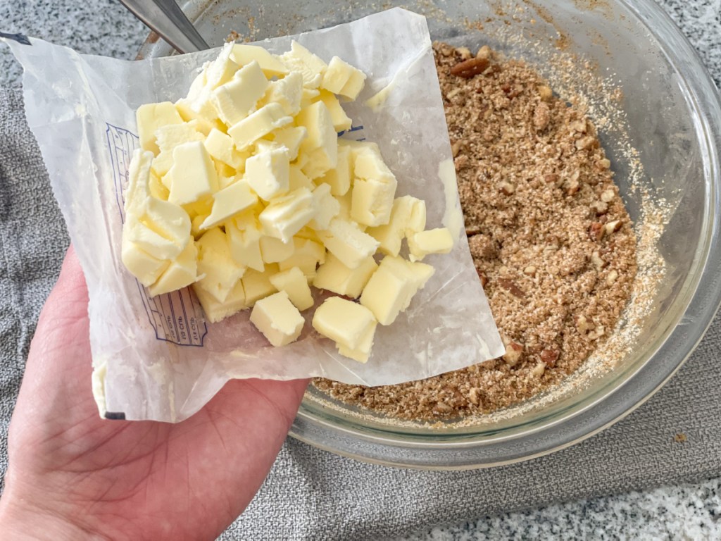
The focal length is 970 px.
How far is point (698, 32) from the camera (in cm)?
45.9
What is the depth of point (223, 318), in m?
0.364
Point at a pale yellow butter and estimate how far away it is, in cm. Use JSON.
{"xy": [347, 326], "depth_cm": 35.7}
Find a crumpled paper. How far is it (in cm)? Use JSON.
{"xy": [173, 326], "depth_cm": 34.9}
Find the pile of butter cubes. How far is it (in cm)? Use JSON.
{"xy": [274, 201], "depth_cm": 33.6}
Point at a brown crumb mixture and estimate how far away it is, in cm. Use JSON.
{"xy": [522, 239], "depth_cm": 42.9}
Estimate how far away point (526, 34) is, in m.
0.463
